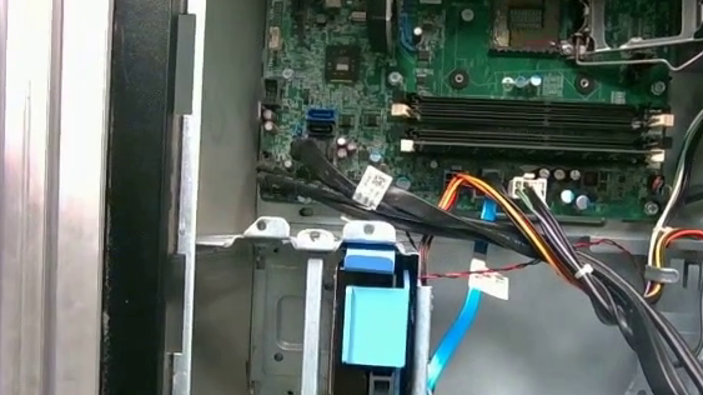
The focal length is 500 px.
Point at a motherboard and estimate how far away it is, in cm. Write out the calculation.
Position in the image: (433, 54)
Endpoints: (265, 50), (668, 79)
Apparent size = √((668 - 265)² + (79 - 50)²) = 404 px
Physical size ≈ 24.3 cm
Distance from the camera = focal length · physical size / apparent size = 500 · 24.3 / 404 = 30.1 cm
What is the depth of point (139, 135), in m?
0.15
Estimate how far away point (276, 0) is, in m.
0.30
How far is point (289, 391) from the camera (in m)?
0.32
